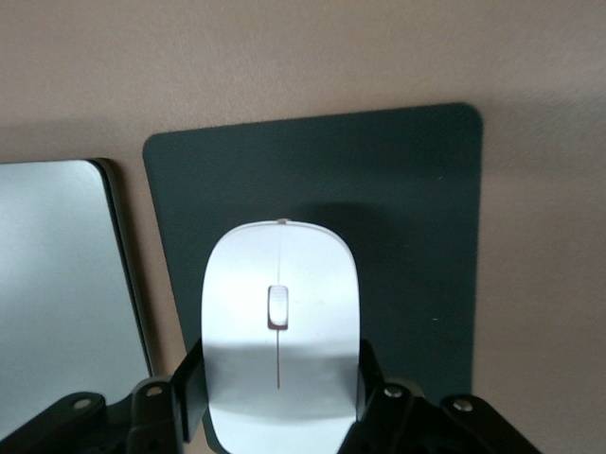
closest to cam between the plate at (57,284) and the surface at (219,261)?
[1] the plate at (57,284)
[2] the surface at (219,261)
2

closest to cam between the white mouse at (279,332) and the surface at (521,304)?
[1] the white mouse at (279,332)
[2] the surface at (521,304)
1

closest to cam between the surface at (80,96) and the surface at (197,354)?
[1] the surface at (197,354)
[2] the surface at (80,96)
1

